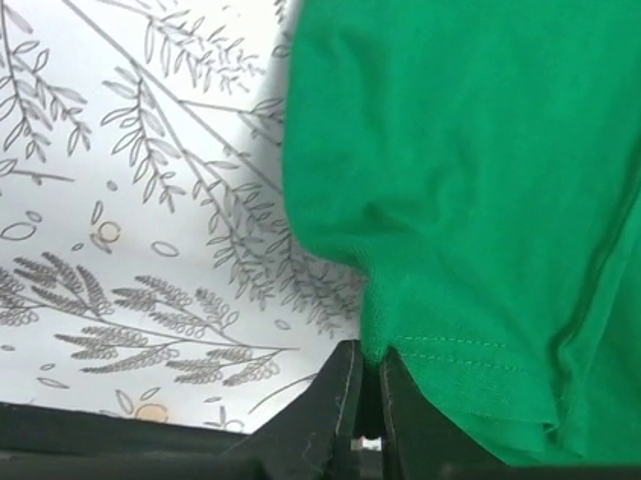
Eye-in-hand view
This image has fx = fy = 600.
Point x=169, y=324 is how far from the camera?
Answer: Somewhere near 196 millimetres.
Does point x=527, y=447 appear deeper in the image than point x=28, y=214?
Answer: Yes
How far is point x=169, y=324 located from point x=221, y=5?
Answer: That's roughly 97 millimetres.
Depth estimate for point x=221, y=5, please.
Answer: About 168 millimetres from the camera.
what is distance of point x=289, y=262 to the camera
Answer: About 199 millimetres.
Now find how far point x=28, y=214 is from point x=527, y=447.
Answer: About 196 millimetres apart.
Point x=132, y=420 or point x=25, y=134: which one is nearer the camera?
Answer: It's point x=25, y=134.
